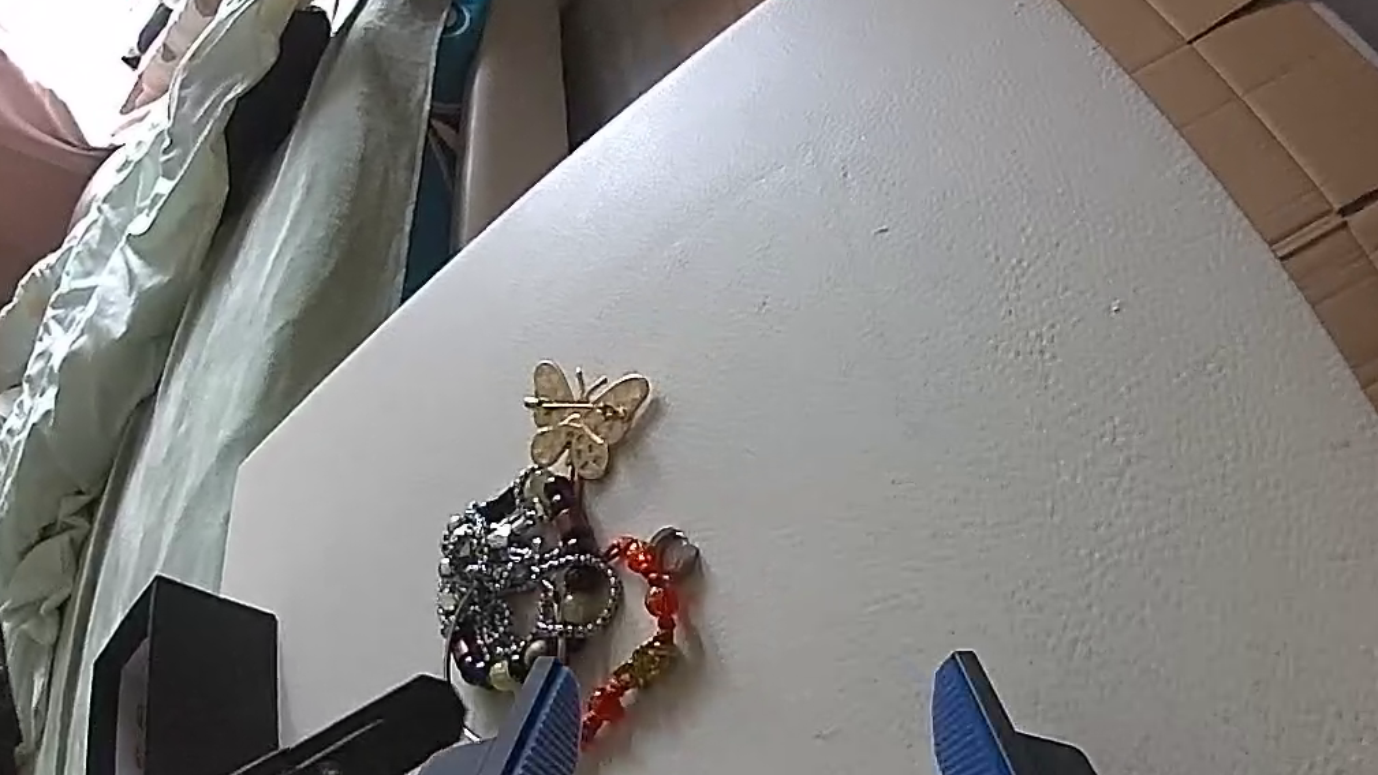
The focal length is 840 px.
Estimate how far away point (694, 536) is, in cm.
19.6
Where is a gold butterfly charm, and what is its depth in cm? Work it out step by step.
Location: (578, 420)
Edges: (575, 477), (589, 384)
Span in pixels = sqrt((589 - 575)^2 + (477 - 384)^2) = 94 px
True span: about 2.7 cm
Distance from the camera = focal length * true span / span in pixels = 840 * 2.7 / 94 = 24.1 cm
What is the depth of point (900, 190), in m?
0.194
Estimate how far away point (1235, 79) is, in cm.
61.3
